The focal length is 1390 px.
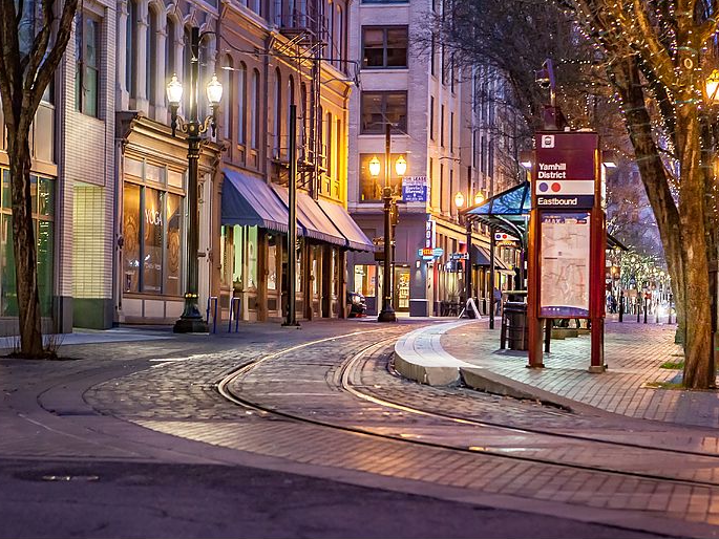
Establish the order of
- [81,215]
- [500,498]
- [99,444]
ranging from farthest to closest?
[81,215], [99,444], [500,498]

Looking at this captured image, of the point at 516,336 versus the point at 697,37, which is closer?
the point at 697,37

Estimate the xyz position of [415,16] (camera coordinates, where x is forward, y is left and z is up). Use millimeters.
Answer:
(72048, -2886, 13152)

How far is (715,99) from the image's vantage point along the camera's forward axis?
26.3 m

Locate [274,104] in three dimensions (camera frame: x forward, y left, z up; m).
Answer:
(47.58, 2.92, 5.67)

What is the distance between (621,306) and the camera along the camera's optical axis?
60349 mm

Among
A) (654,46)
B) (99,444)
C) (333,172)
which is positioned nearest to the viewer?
(99,444)

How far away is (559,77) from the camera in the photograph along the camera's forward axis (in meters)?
33.6

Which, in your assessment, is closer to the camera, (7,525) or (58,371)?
(7,525)

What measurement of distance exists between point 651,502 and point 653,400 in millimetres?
7768

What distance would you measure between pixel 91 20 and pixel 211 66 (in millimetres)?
8343

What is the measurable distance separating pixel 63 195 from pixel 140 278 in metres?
5.50

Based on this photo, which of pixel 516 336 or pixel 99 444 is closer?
pixel 99 444

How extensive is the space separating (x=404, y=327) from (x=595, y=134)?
73.7ft

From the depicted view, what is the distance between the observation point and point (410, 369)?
1813cm

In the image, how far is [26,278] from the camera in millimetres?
20271

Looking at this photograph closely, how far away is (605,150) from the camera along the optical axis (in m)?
23.4

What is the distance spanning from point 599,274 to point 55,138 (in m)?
15.2

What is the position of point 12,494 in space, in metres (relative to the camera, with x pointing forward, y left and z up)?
(7.52, 1.89, -1.22)

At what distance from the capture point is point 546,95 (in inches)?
1292

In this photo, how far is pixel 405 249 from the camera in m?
72.2

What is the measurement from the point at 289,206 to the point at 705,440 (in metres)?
30.7

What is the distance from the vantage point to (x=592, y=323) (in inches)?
746
